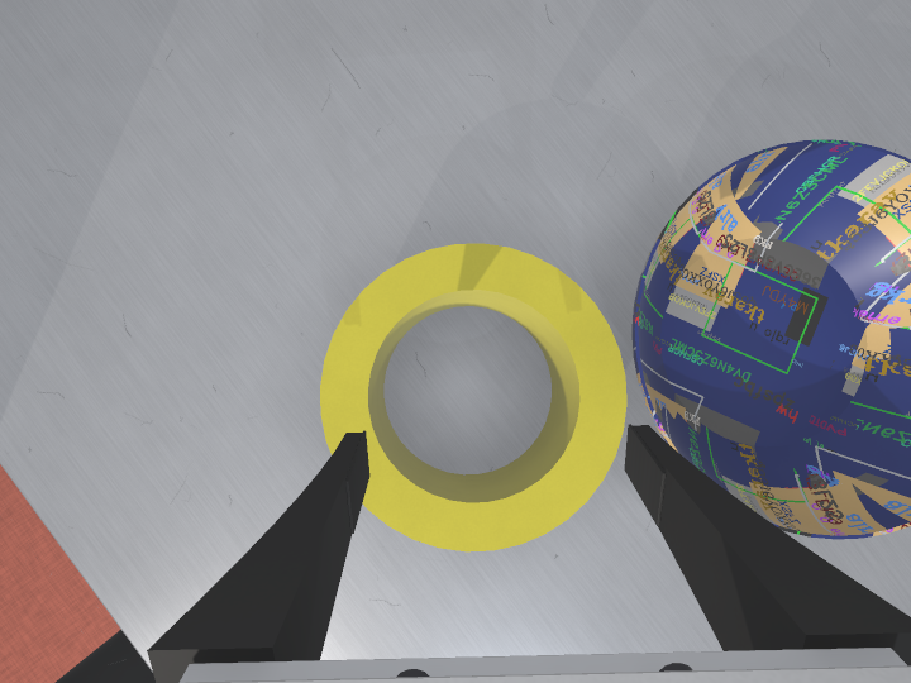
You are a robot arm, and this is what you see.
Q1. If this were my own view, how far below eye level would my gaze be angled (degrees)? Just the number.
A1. 87

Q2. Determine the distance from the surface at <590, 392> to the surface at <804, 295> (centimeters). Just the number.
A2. 12.6

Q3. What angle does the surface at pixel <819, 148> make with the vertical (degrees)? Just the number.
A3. 15

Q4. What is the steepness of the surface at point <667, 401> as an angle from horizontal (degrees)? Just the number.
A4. 49

